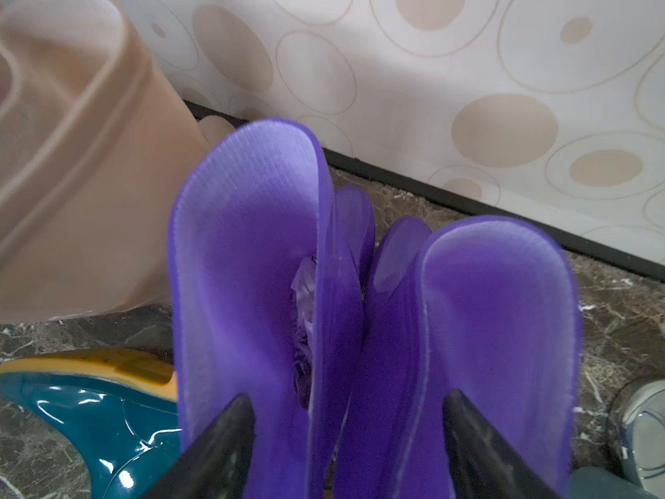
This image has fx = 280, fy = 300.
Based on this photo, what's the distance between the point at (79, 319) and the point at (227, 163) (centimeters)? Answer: Roughly 41.2 cm.
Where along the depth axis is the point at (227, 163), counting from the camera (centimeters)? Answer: Around 10.9 cm.
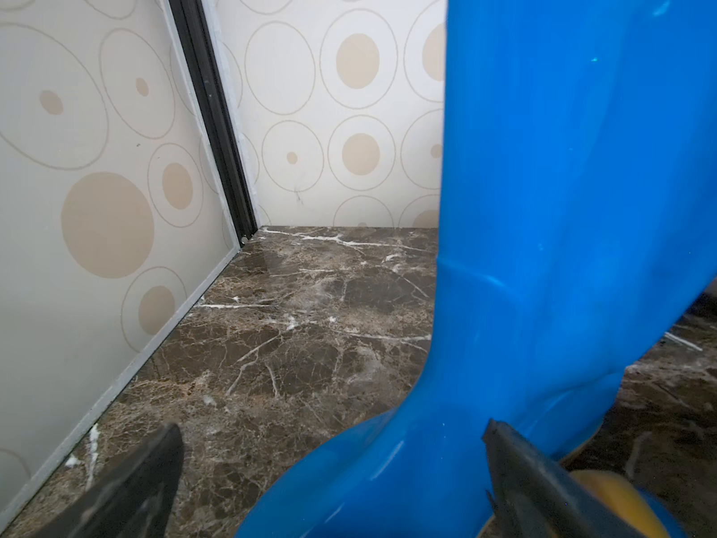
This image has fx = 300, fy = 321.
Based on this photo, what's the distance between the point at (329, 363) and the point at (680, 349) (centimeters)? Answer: Roughly 29.3 cm.
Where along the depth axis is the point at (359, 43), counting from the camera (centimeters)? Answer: Around 39.1 cm.
